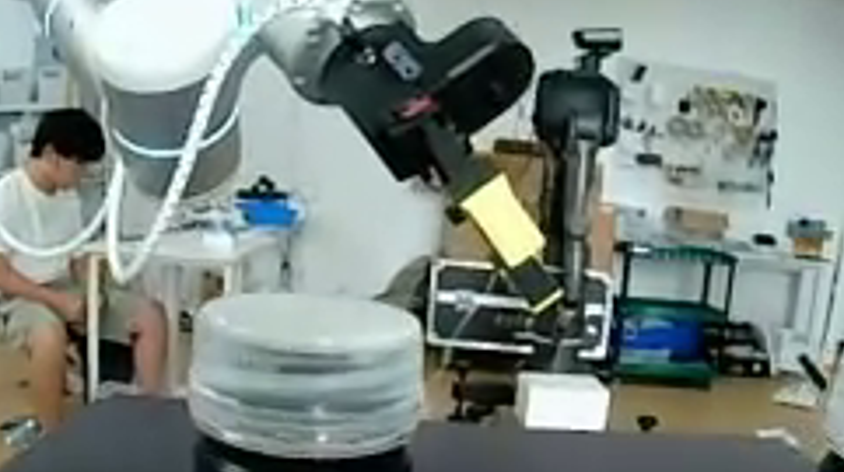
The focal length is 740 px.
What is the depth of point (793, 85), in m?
4.002
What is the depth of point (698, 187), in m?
4.173
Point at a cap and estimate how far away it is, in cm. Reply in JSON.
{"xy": [306, 375], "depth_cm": 10.8}
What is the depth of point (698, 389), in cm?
356.7
